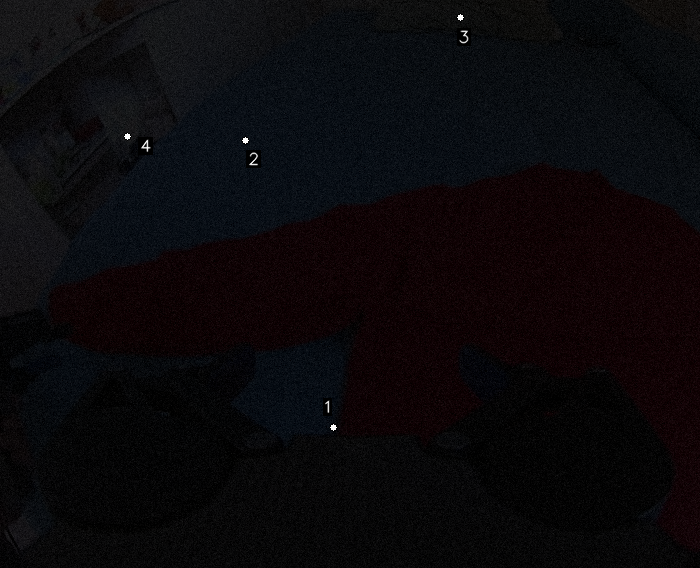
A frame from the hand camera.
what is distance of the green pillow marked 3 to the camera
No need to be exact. 81 centimeters
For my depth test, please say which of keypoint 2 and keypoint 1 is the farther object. keypoint 2
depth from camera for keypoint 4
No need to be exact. 76 centimeters
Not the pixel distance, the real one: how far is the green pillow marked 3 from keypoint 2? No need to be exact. 91 centimeters
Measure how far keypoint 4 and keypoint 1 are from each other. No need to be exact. 105 centimeters
